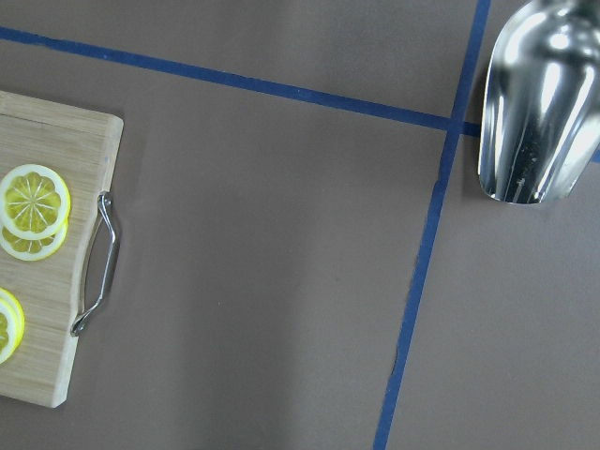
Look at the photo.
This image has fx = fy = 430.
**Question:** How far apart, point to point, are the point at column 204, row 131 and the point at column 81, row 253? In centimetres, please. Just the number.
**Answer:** 14.0

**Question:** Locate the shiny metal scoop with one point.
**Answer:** column 540, row 102

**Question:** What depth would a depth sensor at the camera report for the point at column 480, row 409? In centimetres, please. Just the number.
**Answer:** 34.6

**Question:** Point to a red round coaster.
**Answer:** Not found.

